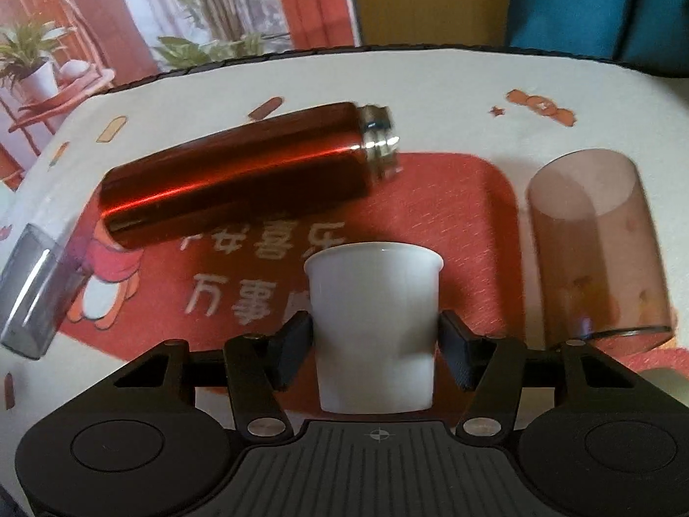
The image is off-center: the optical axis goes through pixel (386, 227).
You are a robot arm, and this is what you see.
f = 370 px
<question>xyz of the white cup relative to the camera, in centimeters, axes x right, y down, z forward.</question>
<answer>0.0, 2.0, 11.8</answer>
<question>Where is the red metal flask located with respect to the camera? Answer as x, y, z in centimeters, with axes x right, y down, z forward.</question>
<answer>-4.3, -3.7, 19.4</answer>
